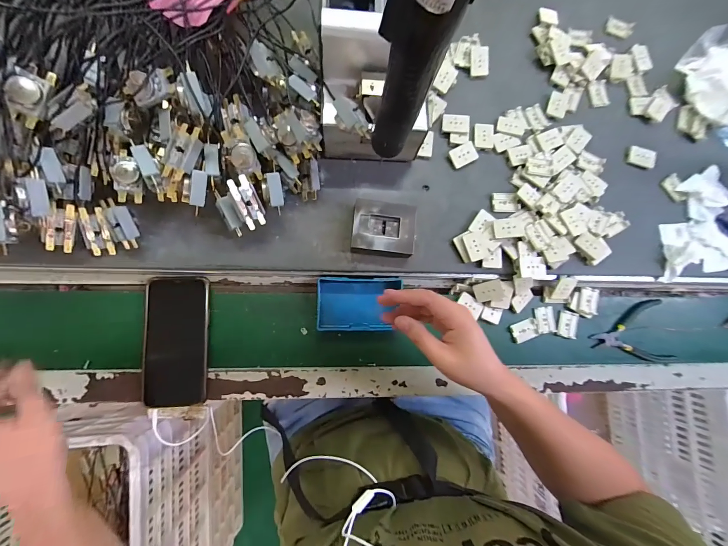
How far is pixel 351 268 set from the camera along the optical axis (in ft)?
1.394

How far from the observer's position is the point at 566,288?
0.461m

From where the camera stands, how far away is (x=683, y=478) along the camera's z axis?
2.484ft

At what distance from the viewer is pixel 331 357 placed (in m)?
0.441

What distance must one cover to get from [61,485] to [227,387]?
0.544 ft

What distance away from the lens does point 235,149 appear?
1.152 feet

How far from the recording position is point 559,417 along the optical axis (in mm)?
341

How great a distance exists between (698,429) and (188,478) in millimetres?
1124

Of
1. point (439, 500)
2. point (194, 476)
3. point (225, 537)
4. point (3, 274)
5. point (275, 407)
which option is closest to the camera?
point (439, 500)

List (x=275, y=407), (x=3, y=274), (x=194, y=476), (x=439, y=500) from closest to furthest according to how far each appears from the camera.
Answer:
(x=439, y=500) < (x=3, y=274) < (x=275, y=407) < (x=194, y=476)

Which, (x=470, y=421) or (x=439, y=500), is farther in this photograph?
(x=470, y=421)

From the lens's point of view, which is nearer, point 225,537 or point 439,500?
point 439,500

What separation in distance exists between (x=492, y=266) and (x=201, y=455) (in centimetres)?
78.0

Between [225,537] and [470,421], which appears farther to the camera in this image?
[225,537]

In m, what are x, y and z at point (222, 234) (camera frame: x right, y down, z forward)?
(-0.183, -0.049, 0.412)

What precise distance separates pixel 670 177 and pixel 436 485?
53.9 cm

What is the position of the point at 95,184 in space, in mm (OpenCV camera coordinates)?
(-309, -102, 368)

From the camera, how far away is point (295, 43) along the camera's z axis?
1.397ft

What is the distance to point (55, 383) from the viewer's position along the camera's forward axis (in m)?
0.396

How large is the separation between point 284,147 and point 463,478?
0.451 m

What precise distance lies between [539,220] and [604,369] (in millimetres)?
248

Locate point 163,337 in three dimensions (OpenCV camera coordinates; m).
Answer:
(-0.253, 0.082, 0.405)

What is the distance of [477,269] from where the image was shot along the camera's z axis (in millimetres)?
435
